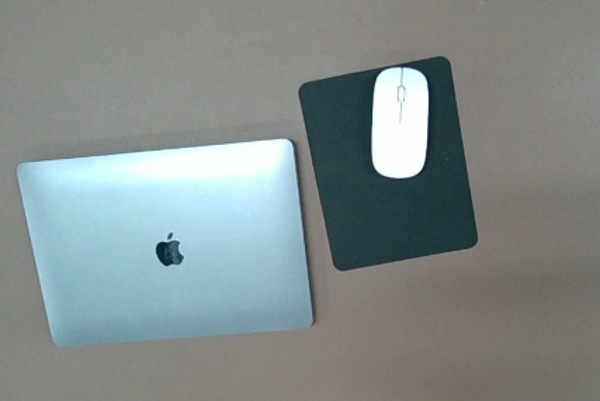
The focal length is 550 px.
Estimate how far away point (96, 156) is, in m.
0.587
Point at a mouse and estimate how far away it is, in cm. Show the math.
Position in the image: (399, 128)
Endpoints: (399, 66), (399, 177)
Apparent size = 177 - 66 = 111 px
True size ≈ 11.4 cm
Depth = focal length · true size / apparent size = 550 · 11.4 / 111 = 56.5 cm
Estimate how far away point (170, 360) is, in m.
0.638
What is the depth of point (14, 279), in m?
0.619
